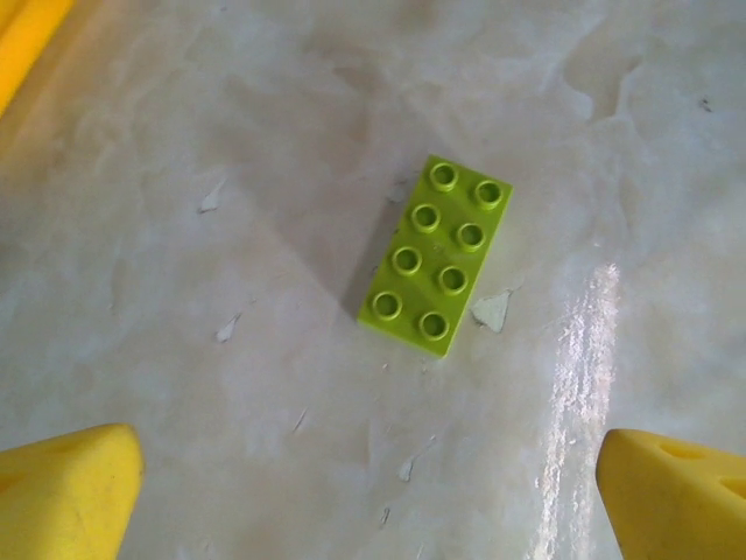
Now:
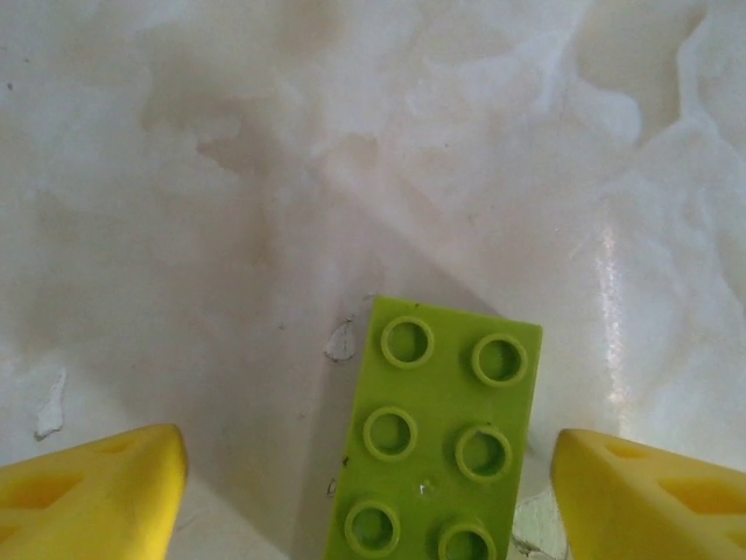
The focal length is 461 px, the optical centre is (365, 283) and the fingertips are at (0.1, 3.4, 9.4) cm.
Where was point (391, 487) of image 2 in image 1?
[420, 242]
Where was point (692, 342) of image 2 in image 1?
[595, 232]
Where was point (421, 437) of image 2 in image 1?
[441, 222]
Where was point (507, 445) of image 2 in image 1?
[484, 234]
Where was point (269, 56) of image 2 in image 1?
[387, 30]
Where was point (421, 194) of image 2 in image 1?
[460, 122]
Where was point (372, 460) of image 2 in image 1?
[413, 228]
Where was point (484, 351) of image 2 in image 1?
[482, 188]
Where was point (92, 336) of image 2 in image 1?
[245, 161]
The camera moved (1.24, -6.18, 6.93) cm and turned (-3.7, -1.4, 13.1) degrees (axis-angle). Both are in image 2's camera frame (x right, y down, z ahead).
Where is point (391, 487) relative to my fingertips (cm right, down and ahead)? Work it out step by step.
Same point in image 1: (420, 242)
Lens distortion: small
Without the rotation = (420, 242) rotated by (3.7, 1.4, -13.1) degrees = (418, 199)
Disparity in y = 199 - 487 = -288 px
Pixels from centre = 199 - 283 = -84 px
Depth = (focal length * move down - pixels from centre * move ahead) / disparity = (461 * (-6.18) - (-84) * 6.93) / (-288) = (-2848.98 - (-582.12)) / (-288) = -2266.86 / (-288) = 7.9 cm
Right of the camera = (x - centre x) * depth / focal length = (391 - 365) * 7.9 / 461 = 0.4 cm
Down from the camera = (y - centre y) * depth / focal length = (487 - 283) * 7.9 / 461 = 3.5 cm
Offset = (right, down, depth) - fingertips = (0.4, 3.5, 7.9) - (0.1, 3.4, 9.4) = (0.3, 0.1, -1.5) cm
Between the fingers? yes
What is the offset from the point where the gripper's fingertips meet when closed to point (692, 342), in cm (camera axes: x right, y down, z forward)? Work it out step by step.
Same point in image 1: (595, 232)
Lens distortion: small
Without the rotation = (595, 232) rotated by (3.7, 1.4, -13.1) degrees = (591, 147)
Disparity in y = 147 - 342 = -195 px
Pixels from centre = 147 - 283 = -136 px
Depth = (focal length * move down - pixels from centre * move ahead) / disparity = (461 * (-6.18) - (-136) * 6.93) / (-195) = (-2848.98 - (-942.48)) / (-195) = -1906.5 / (-195) = 9.8 cm
Right of the camera ~ 7.1 cm
Down from the camera ~ 1.3 cm
Offset = (right, down, depth) - fingertips = (7.1, 1.3, 9.8) - (0.1, 3.4, 9.4) = (7.0, -2.1, 0.4) cm
Between the fingers? no
